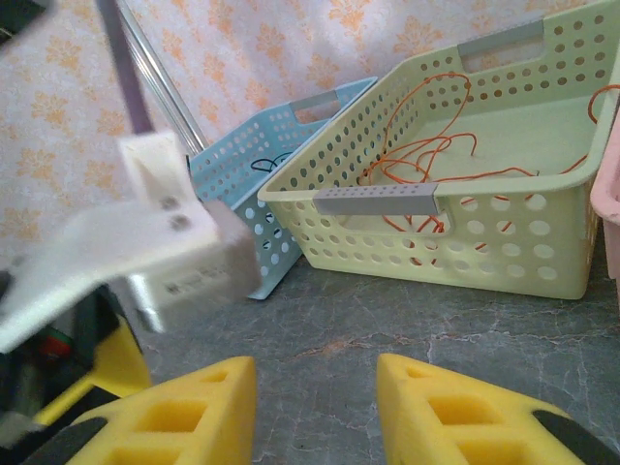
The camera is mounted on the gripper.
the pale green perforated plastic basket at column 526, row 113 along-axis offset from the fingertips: 32.8 centimetres
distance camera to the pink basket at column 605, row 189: 13.6 centimetres
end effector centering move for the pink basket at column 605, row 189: right 10.5 centimetres / up 2.6 centimetres
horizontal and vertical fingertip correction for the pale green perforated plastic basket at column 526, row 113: right 21.7 centimetres / up 1.1 centimetres
